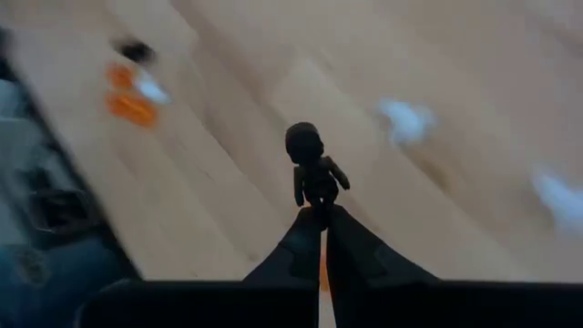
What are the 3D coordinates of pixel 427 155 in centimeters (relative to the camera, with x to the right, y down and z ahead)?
(7.5, -0.6, 16.5)

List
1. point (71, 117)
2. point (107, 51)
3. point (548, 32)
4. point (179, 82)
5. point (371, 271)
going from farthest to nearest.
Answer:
point (71, 117) > point (107, 51) > point (179, 82) > point (548, 32) > point (371, 271)

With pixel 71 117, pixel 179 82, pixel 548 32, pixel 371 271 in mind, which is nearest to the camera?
pixel 371 271

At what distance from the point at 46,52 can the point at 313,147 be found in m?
0.369

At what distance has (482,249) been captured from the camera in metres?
0.155

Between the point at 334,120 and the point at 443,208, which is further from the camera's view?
the point at 334,120

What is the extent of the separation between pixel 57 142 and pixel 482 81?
0.385 metres

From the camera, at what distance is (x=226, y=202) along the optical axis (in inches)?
8.78

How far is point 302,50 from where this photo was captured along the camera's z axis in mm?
194

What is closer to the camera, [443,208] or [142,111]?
[443,208]

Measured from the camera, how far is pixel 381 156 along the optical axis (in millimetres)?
175

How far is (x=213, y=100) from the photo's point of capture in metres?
0.226

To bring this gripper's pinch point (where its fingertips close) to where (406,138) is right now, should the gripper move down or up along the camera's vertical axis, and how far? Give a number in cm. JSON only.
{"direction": "up", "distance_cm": 3.5}

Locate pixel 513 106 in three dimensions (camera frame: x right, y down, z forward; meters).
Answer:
(0.111, -0.030, 0.148)

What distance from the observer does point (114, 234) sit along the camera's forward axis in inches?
10.94

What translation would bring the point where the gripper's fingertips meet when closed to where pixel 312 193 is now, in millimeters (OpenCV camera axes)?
(-4, -9, -8)

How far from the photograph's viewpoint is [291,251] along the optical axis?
0.070 meters

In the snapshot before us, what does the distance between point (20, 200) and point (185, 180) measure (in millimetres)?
158

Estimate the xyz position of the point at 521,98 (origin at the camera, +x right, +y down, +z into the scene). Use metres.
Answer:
(0.114, -0.034, 0.147)

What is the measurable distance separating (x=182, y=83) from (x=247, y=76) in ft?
0.203

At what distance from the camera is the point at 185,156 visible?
239 mm

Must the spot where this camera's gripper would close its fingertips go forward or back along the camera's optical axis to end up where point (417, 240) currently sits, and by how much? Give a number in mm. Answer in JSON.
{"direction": "forward", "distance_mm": 59}

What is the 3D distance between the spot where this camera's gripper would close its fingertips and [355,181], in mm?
78

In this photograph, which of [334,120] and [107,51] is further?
[107,51]

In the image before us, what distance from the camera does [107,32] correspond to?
27.4 cm

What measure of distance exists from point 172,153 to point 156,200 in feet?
0.148

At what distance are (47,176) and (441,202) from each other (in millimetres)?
348
